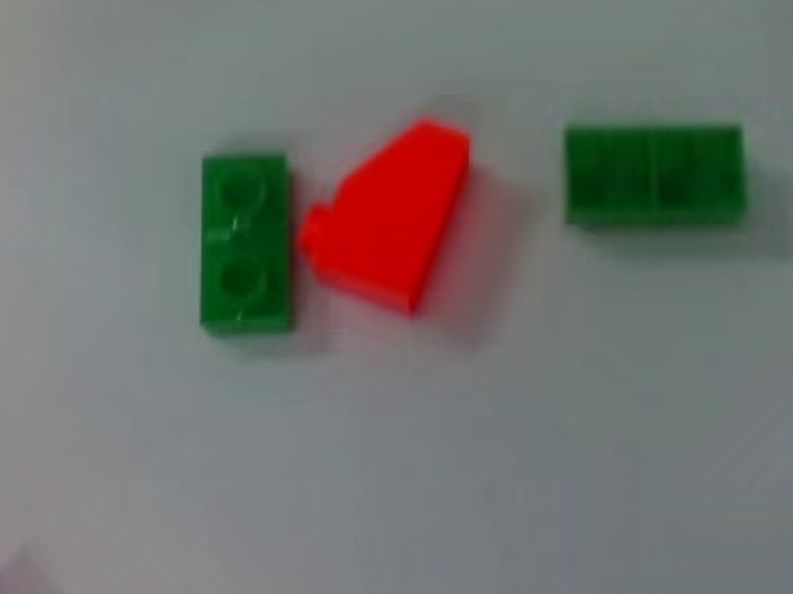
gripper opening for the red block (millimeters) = 22
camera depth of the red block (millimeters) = 217
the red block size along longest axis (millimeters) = 34
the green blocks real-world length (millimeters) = 33
